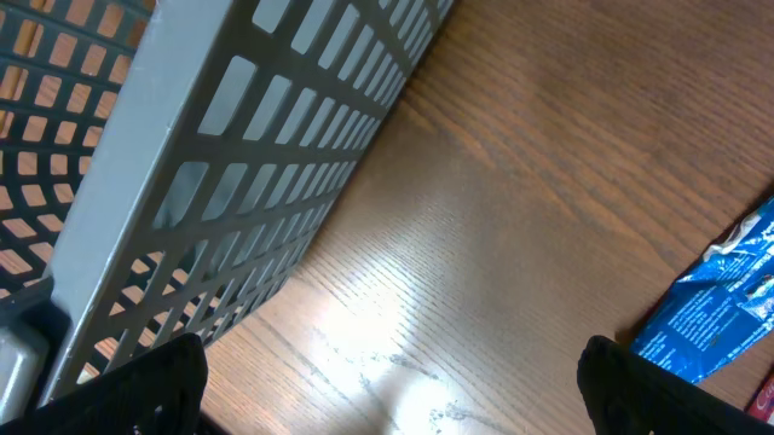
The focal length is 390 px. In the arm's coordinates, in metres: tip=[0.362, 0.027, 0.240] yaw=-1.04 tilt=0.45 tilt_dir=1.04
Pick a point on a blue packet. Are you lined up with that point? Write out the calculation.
Blue packet: at (714, 318)
Going straight down, the gripper lands at: (455, 237)
Error right in the image ≈ 0.184 m
Error up in the image ≈ -0.049 m
Image right, in the arm's axes = (cos(yaw), sin(yaw)) = (cos(-1.04), sin(-1.04)) = (0.506, -0.862)
Image up, in the arm's axes = (-sin(yaw), cos(yaw)) = (0.862, 0.506)
Move = error right × image right + error up × image up = 0.184 × (0.506, -0.862) + (-0.049) × (0.862, 0.506) = (0.051, -0.183) m
Goal = tip + move = (0.362, 0.027) + (0.051, -0.183) = (0.413, -0.156) m
Distance to move = √(0.051² + (-0.183)²) = 0.190 m
Lined up (within 0.02 m)? 0.190 ≥ 0.02, so no
